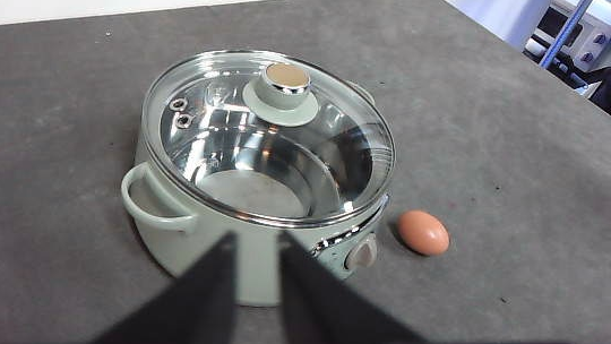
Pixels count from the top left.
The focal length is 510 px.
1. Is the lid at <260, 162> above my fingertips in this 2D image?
yes
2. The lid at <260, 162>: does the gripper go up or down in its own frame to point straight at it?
down
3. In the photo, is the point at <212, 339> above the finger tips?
no
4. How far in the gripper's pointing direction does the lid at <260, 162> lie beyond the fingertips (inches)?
16.6
